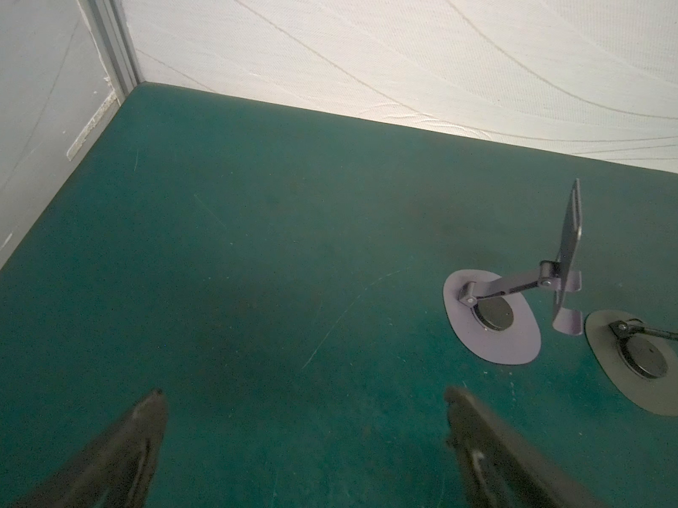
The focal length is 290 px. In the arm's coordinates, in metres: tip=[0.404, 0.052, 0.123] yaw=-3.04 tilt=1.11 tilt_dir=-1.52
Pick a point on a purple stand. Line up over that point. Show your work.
Purple stand: at (494, 316)
Going straight down, the gripper lands at: (282, 441)
Error right in the image ≈ 0.177 m
Error up in the image ≈ 0.084 m
Image right, in the arm's axes = (cos(yaw), sin(yaw)) = (cos(-3.04), sin(-3.04)) = (-0.995, -0.101)
Image up, in the arm's axes = (-sin(yaw), cos(yaw)) = (0.101, -0.995)
Move = error right × image right + error up × image up = 0.177 × (-0.995, -0.101) + 0.084 × (0.101, -0.995) = (-0.168, -0.101) m
Goal = tip + move = (0.404, 0.052) + (-0.168, -0.101) = (0.236, -0.049) m
Length of the move = √((-0.168)² + (-0.101)²) = 0.196 m
Lined up before the move (within 0.02 m)? 0.196 ≥ 0.02, so no
